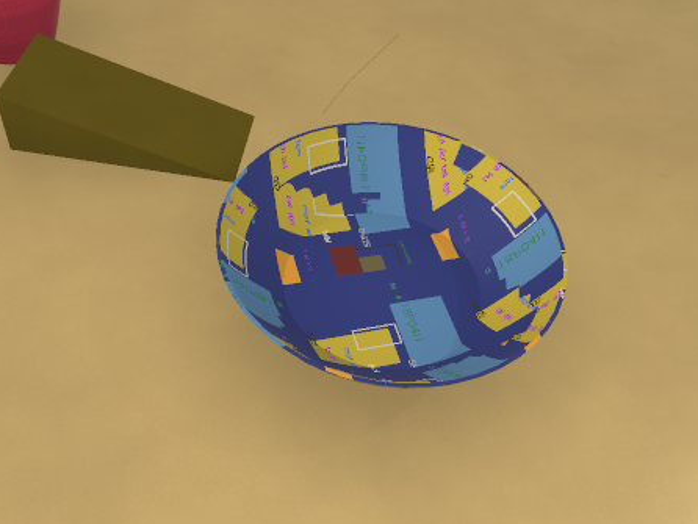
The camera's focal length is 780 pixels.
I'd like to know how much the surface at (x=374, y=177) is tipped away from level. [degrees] 48°
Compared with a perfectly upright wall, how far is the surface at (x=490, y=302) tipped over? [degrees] 45°
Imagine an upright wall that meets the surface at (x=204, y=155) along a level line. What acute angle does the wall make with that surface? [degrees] 74°
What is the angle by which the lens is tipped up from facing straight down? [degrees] 41°
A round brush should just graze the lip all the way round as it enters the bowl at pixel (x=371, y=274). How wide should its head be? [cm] 12 cm
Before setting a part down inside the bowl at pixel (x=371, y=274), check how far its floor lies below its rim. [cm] 3 cm
